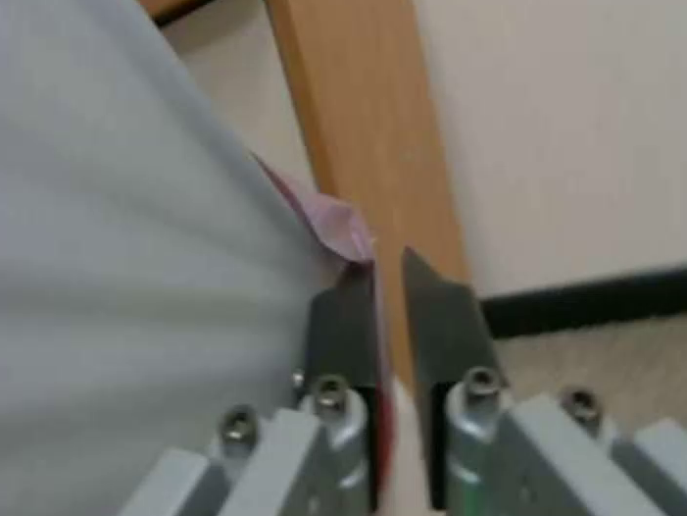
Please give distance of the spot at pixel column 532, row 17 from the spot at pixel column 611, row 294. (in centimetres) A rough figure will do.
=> approx 30 centimetres
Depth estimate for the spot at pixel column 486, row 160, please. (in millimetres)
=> I'd estimate 621 millimetres.
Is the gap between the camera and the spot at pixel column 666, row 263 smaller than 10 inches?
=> No
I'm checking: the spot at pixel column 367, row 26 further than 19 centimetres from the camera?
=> Yes
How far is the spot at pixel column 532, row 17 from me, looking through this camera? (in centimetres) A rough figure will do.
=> That's 54 centimetres.
